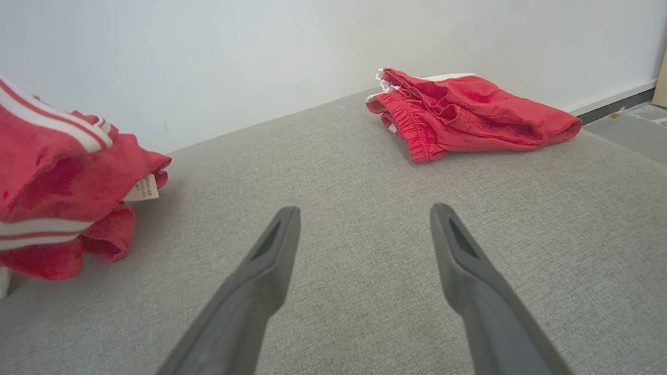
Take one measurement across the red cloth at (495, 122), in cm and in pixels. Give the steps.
Real size ≈ 20.1 cm
Edges: (377, 113), (579, 129)
Size in pixels = √((579 − 377)² + (129 − 113)²) = 203 px
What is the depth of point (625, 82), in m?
0.88
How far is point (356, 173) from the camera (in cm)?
30.3
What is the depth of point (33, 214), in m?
0.19
